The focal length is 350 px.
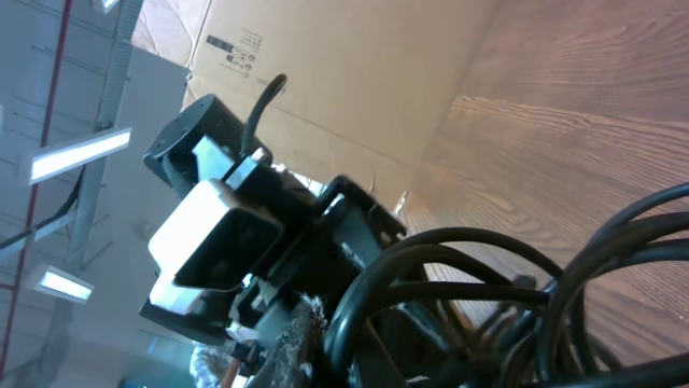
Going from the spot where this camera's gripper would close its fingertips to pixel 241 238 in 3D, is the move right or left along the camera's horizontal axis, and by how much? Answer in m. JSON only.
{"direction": "left", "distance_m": 0.043}

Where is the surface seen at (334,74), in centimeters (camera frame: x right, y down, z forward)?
(-1.9, -31.1, 92.9)

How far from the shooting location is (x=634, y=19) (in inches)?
18.04

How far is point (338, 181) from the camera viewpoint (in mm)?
200

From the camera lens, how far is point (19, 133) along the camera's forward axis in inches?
111.60

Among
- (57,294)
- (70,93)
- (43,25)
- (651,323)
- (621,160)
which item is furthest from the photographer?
(57,294)

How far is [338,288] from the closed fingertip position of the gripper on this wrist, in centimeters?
10.4

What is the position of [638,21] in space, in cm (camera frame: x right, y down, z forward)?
(38.7, -22.2, 45.2)

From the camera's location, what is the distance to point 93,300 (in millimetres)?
4004

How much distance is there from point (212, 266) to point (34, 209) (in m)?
4.136

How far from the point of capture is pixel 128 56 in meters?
3.118

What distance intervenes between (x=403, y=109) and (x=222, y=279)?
34.62 inches

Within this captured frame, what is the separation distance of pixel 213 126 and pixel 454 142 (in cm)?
72.1

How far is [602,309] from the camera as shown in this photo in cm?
35.8

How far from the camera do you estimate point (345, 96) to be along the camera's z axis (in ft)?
3.108

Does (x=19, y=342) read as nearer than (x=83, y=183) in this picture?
No

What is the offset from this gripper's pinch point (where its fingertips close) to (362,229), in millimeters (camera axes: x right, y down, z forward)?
(11, -17, 79)

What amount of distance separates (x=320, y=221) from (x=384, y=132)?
824mm

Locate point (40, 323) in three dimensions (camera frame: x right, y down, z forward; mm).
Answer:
(-3332, 1459, 3838)

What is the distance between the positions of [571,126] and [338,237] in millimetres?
468

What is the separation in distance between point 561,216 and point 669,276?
14.6cm

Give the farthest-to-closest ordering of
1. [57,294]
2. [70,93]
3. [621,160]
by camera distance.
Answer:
[57,294] → [70,93] → [621,160]

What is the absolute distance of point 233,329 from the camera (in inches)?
19.42

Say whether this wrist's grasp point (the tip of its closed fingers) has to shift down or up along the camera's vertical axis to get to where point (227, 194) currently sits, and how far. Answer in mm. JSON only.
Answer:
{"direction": "up", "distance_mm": 34}

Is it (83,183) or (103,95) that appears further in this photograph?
(83,183)

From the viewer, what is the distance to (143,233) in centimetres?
387.2

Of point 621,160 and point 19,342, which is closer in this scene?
point 621,160
